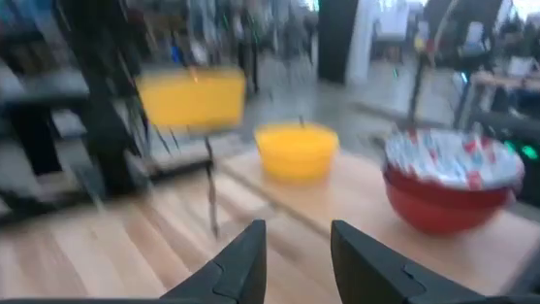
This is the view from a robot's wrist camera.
With the camera turning leftward, would whatever is at the centre of the current view leave the shot later or earlier than the top bowl at [460, 160]? Later
Of the two sideways gaps around the top bowl at [460, 160], is the gap to the left border the larger one? Yes
